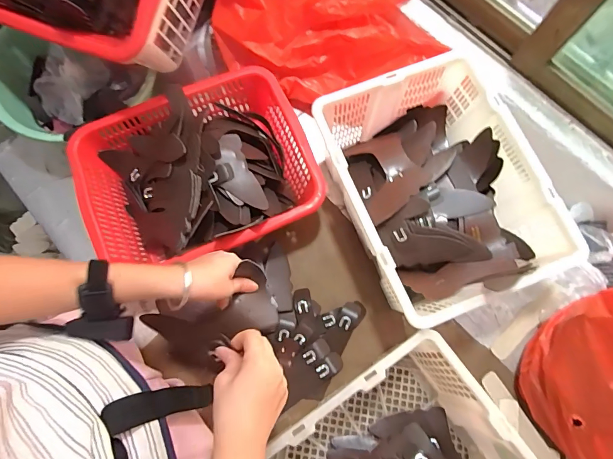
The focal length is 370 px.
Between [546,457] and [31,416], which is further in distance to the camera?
[546,457]

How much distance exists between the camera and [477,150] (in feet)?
2.171

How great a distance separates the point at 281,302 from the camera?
0.689m

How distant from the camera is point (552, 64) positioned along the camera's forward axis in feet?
2.085

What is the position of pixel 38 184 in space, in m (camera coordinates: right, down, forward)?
(-0.544, -0.092, 0.743)

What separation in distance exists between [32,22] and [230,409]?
609 millimetres

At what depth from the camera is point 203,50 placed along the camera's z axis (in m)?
0.709

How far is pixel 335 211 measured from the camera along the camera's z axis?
735mm

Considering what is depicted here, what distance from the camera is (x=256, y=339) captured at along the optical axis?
414 mm

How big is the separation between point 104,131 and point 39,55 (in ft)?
1.002

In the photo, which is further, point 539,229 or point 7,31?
point 7,31

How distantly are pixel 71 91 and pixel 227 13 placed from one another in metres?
0.324

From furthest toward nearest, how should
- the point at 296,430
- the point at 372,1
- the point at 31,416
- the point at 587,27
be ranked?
the point at 372,1
the point at 587,27
the point at 296,430
the point at 31,416

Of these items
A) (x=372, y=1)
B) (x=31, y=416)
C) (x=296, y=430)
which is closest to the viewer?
(x=31, y=416)

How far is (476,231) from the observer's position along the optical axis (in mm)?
628

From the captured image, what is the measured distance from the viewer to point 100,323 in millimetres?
433

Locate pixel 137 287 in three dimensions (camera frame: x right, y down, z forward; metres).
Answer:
(-0.197, 0.068, 0.430)

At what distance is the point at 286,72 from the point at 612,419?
772mm

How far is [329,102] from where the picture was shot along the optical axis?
604mm

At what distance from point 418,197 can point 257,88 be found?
0.357 m

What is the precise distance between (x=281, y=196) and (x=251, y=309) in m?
0.257

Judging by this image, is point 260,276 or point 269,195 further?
point 269,195

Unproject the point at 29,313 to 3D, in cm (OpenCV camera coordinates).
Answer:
(-29.7, 9.0, 39.2)
